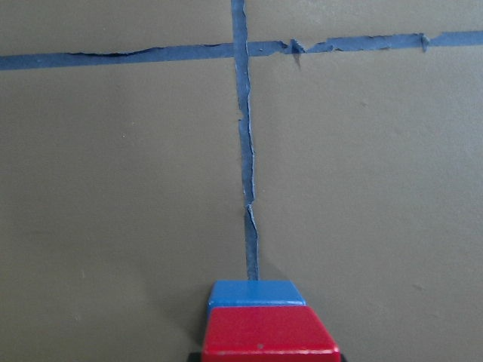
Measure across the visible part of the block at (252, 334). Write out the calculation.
Real size ≈ 5.1 cm
Opposite edges: (206, 334), (328, 334)
Size in pixels = 328 - 206 = 122 px
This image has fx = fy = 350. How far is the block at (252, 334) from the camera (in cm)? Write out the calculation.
Depth = focal length · real size / size in pixels = 350 · 5.1 / 122 = 14.6 cm
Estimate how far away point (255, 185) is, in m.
0.232
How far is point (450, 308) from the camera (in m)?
0.230
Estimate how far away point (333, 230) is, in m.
0.232
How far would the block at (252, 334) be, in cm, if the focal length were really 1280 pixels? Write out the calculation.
Depth = focal length · real size / size in pixels = 1280 · 5.1 / 122 = 53.5 cm
